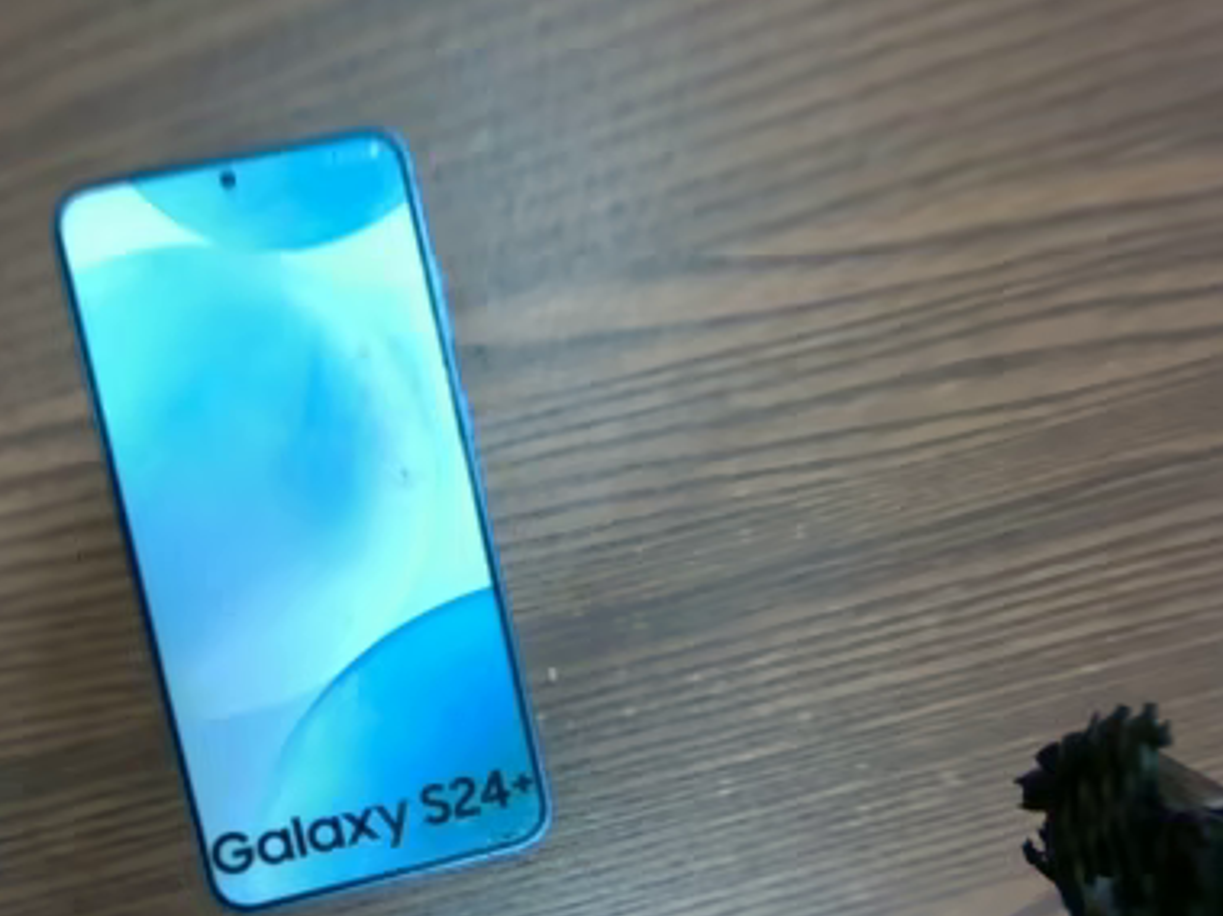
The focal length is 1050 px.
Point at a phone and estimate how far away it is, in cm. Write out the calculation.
Location: (246, 259)
Edges: (224, 158), (384, 876)
Size in pixels = √((384 − 224)² + (876 − 158)²) = 736 px
Actual size ≈ 15.4 cm
Depth = focal length × actual size / size in pixels = 1050 × 15.4 / 736 = 22.0 cm
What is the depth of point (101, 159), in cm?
22.2
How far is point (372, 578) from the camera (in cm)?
22.2
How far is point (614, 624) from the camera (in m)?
0.235
